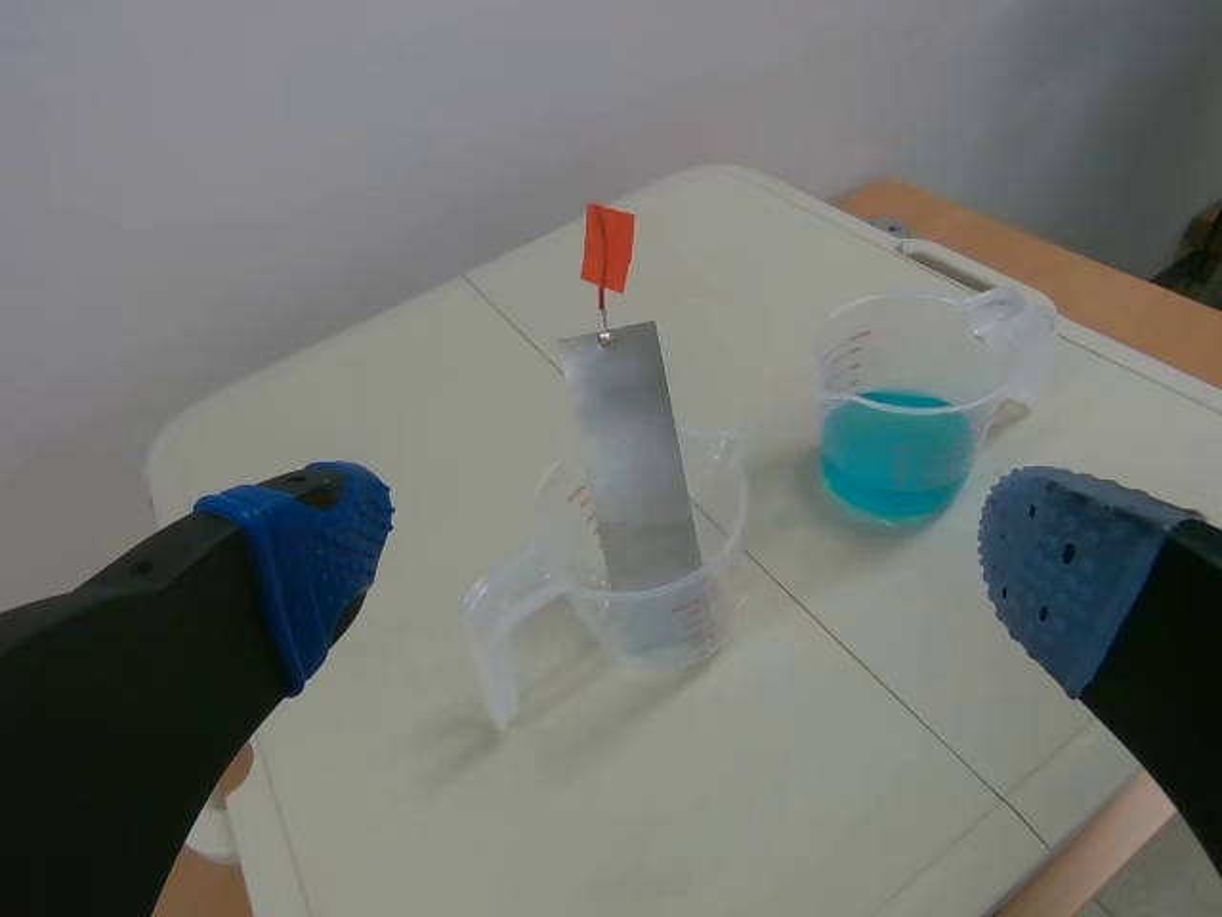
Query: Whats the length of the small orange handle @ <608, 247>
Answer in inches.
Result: Roughly 1.4 inches.
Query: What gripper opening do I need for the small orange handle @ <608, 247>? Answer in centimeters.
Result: Around 2.0 centimeters, I'd say.
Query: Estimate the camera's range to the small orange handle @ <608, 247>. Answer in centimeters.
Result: That's 31.1 centimeters.
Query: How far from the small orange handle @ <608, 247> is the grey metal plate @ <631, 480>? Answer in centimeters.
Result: ~10.4 centimeters
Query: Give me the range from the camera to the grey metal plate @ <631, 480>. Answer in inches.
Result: 13.7 inches.
